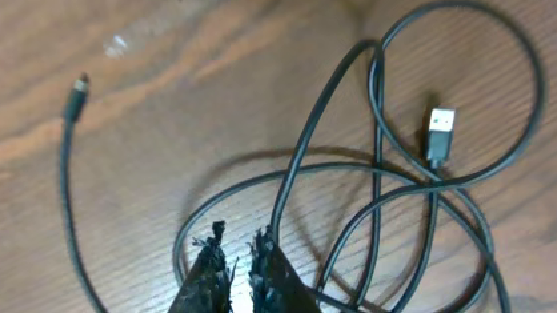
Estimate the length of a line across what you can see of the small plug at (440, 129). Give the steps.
Real size ≈ 3.6 cm
Opposite edges: (435, 168), (443, 107)
Size in the image = √((443 − 435)² + (168 − 107)²) = 62 px
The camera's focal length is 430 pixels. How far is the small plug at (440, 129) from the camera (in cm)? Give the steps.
Depth = focal length × real size / size in the image = 430 × 3.6 / 62 = 25.0 cm
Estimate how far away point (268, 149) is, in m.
0.27
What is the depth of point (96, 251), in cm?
28.3
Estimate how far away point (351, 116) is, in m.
0.26
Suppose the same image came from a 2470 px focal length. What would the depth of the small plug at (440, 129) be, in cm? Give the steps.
Depth = focal length × real size / size in the image = 2470 × 3.6 / 62 = 143.4 cm
